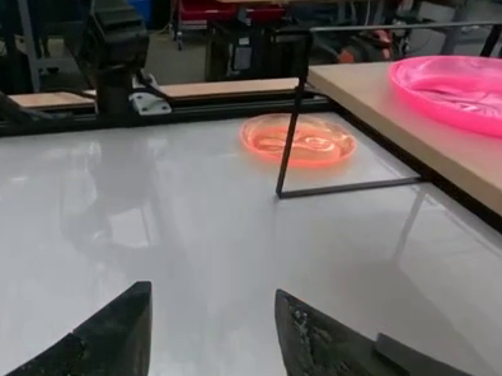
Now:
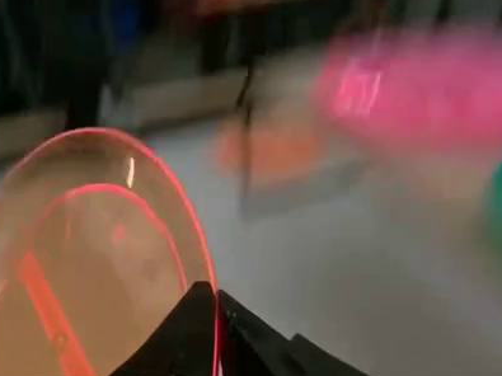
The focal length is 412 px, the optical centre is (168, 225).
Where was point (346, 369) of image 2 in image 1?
on the gripper
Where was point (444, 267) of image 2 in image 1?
[470, 295]
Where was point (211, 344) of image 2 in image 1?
on the gripper
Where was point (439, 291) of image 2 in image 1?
[466, 317]
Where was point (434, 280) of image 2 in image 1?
[461, 306]
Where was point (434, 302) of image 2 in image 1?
[462, 327]
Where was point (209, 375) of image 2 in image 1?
on the gripper
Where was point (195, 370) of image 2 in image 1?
on the gripper
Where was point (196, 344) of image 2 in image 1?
on the gripper
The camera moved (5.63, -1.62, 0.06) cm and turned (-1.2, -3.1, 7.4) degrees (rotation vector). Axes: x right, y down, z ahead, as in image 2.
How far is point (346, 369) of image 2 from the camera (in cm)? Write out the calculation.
Match in image 1: it moves with the camera, so can't triangulate
Estimated depth ≈ 6.1 cm
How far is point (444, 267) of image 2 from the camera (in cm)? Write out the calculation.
Match in image 1: (470, 295)
Lens distortion: small
Corrected for the turn = (470, 295) rotated by (1.2, 3.1, -7.4) degrees = (511, 247)
Parallax in x = 511 - 444 = 67 px
Pixels from centre = 511 - 168 = 343 px
Depth = (focal length × move right - pixels from centre × move ahead) / parallax = (412 × 5.63 - 343 × 0.06) / 67 = (2319.56 - 20.58) / 67 = 2298.98 / 67 = 34.3 cm
